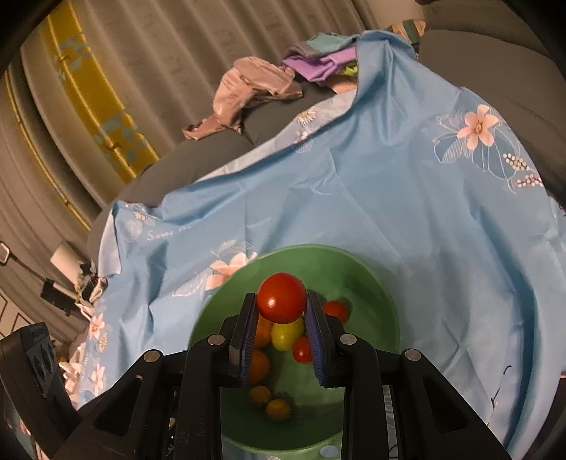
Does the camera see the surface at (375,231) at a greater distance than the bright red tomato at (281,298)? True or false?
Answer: True.
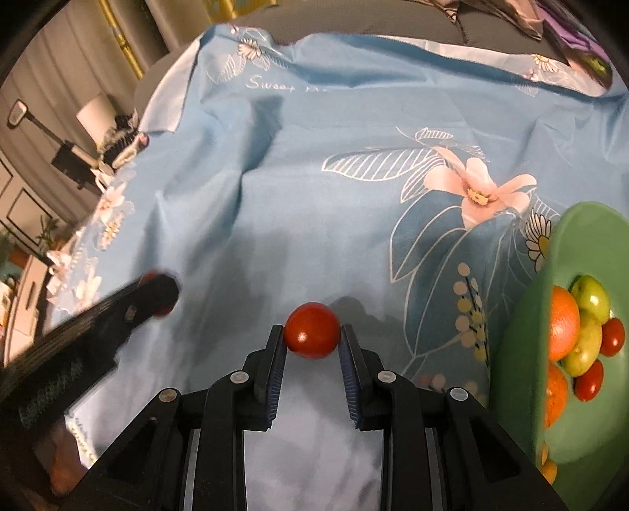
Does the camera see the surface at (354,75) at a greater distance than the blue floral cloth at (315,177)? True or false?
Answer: True.
